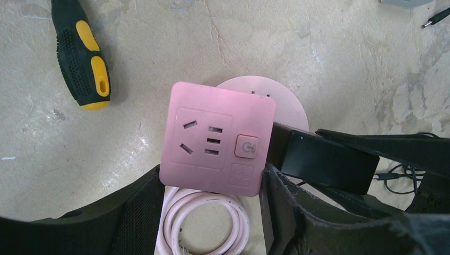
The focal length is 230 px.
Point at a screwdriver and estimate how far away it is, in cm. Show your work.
Location: (82, 53)
Edges: (58, 61), (99, 46)
Span in pixels = sqrt((99 - 58)^2 + (61 - 46)^2) = 44 px
Real span ≈ 2.9 cm
Depth = focal length * real span / span in pixels = 230 * 2.9 / 44 = 15.2 cm
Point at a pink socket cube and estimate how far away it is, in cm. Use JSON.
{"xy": [217, 138], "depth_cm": 12.5}
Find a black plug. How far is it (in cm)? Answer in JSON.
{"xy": [323, 162], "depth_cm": 14.8}
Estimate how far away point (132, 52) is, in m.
0.19
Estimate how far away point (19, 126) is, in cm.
18.1
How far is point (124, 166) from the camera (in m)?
0.20
